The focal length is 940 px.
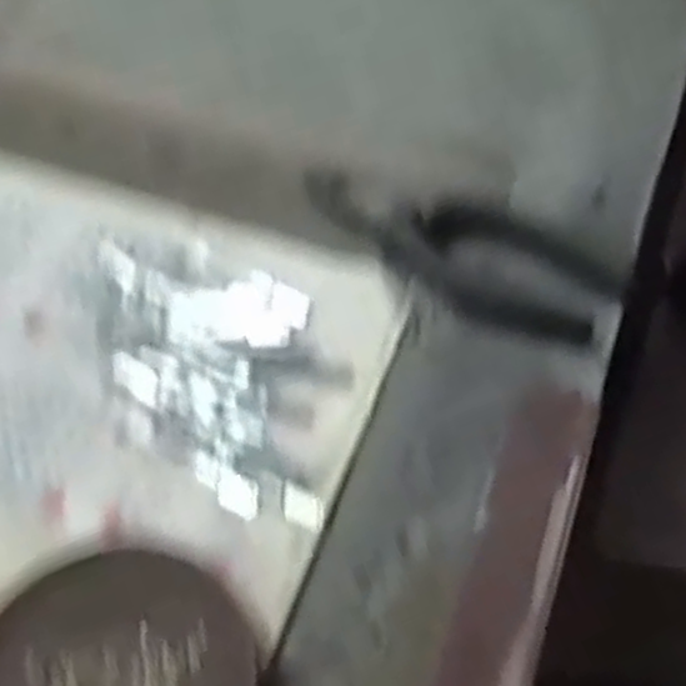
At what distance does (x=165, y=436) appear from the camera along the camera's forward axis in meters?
0.431

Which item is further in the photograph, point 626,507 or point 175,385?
point 626,507

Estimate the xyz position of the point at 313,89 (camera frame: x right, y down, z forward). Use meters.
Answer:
(-0.015, -0.135, 0.497)

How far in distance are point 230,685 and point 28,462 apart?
136 mm

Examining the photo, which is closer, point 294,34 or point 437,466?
point 437,466

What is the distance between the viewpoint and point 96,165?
49.7 centimetres

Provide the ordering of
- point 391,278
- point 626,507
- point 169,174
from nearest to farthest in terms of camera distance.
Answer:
1. point 391,278
2. point 169,174
3. point 626,507

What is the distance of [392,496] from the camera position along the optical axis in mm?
405

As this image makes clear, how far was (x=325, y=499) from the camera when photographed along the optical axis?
15.96 inches

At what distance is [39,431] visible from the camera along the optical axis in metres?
0.447

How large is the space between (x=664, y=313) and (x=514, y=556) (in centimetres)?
67.2

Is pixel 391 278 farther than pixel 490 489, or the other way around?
pixel 391 278

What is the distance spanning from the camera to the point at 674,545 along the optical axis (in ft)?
3.191

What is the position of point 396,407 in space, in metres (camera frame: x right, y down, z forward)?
(0.025, 0.028, 0.420)

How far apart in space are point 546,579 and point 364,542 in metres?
0.076

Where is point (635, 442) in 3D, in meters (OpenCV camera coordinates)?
(0.315, 0.107, 0.991)

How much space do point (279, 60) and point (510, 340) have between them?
21.2cm

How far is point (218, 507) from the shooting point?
1.362 feet

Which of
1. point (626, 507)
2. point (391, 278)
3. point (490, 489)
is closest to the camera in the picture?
point (490, 489)

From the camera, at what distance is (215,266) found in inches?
18.11

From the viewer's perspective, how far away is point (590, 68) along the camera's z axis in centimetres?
47.7

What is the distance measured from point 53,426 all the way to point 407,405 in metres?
0.159

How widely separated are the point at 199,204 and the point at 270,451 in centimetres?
13.7
